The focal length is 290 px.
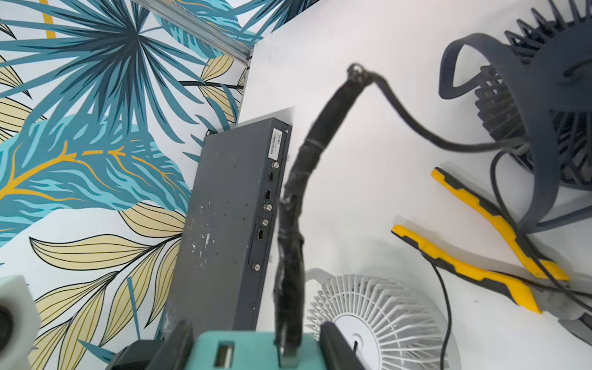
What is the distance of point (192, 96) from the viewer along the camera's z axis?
696 millimetres

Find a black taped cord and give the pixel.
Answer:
(291,203)

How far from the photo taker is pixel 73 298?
52.8 cm

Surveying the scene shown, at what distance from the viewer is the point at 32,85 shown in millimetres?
473

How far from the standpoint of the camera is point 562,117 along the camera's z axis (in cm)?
21.9

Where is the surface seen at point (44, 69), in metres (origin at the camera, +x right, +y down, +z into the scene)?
(-0.483, -0.207, 0.485)

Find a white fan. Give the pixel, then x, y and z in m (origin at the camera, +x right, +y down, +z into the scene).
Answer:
[380, 337], at (0.071, 0.122, 0.270)

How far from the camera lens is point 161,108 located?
2.109ft

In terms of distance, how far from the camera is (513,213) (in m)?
0.281

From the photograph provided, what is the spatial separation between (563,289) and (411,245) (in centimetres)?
11.1

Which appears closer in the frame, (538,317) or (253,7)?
(538,317)

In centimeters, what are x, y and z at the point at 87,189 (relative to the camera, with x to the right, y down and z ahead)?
(-42.8, 0.9, 54.1)

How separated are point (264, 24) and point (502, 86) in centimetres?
56.0

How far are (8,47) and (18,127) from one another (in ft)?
0.451

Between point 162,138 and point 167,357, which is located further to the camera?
point 162,138

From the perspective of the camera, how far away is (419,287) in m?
0.318

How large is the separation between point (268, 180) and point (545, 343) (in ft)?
1.171

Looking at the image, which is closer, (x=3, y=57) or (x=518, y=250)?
(x=518, y=250)

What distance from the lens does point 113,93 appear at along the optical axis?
0.570m
